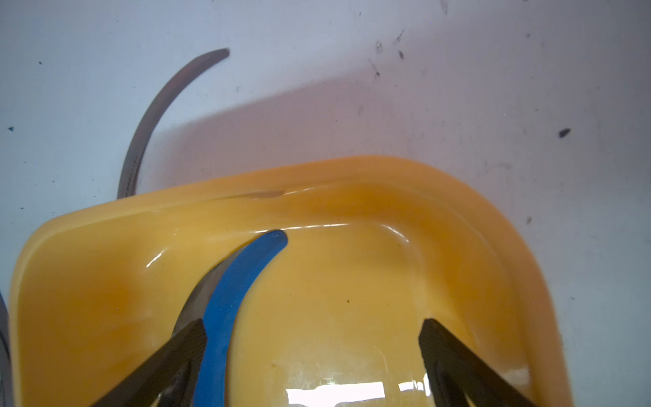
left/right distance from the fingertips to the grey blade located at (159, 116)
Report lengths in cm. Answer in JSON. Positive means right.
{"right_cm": -13.4}
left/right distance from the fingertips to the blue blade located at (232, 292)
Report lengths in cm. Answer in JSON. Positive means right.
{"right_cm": -5.8}
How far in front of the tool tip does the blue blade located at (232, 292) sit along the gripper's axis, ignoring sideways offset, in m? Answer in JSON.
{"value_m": 0.052}
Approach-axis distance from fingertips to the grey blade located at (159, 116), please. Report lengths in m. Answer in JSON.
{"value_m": 0.139}
